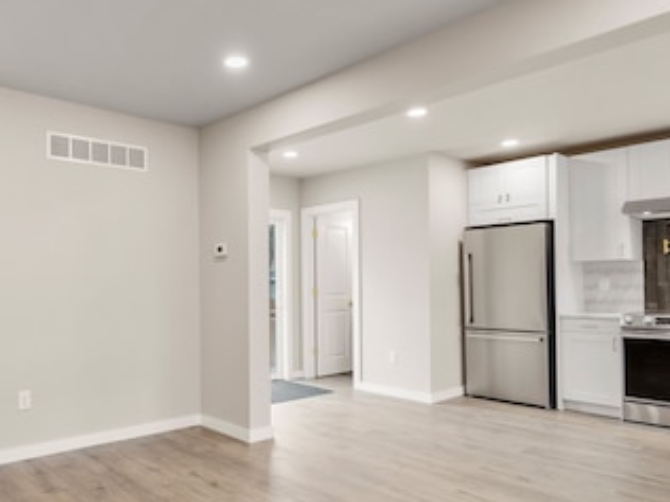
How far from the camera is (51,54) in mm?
2998

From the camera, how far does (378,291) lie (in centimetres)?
642

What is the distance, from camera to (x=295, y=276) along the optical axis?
719 centimetres

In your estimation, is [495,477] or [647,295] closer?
[495,477]

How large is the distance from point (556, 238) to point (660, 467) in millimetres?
2346

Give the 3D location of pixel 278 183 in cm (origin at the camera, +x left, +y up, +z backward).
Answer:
(79, 86, -703)

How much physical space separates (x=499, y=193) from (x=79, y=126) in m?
4.34

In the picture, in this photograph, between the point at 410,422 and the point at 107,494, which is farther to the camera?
the point at 410,422

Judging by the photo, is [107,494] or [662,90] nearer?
[107,494]

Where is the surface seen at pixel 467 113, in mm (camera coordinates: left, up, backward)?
(-979, 1084, -4729)

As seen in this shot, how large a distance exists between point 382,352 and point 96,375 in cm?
339

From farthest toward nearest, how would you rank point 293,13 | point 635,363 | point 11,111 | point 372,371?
point 372,371 → point 635,363 → point 11,111 → point 293,13

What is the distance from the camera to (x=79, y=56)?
121 inches

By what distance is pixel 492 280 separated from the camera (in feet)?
20.1

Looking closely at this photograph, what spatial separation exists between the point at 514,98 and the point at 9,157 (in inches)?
145

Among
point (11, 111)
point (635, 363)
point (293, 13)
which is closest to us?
point (293, 13)

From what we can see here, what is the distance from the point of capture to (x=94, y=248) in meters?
3.87

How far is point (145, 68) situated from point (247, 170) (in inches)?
46.6

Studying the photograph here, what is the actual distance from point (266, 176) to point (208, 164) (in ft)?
1.87

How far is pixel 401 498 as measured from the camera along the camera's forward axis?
3166 mm

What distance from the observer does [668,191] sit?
5517 mm

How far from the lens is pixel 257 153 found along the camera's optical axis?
4319 mm

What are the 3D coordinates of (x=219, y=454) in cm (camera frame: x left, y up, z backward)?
(86, -149, -376)
